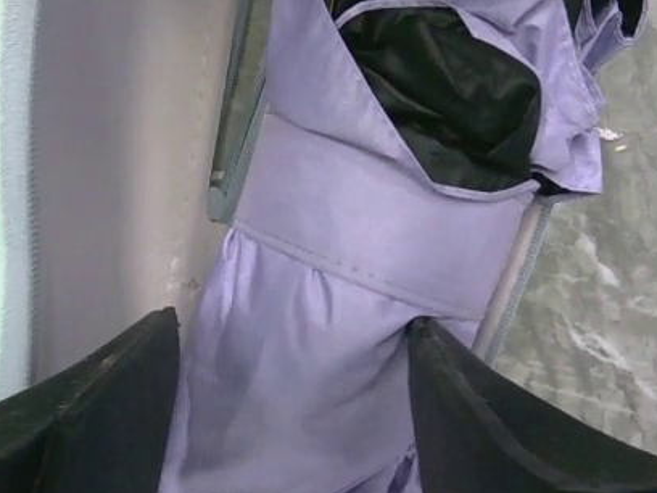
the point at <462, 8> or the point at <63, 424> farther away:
The point at <462, 8>
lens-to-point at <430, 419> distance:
11.8 cm
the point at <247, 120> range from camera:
19.5 cm
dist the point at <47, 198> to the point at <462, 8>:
8.7 cm
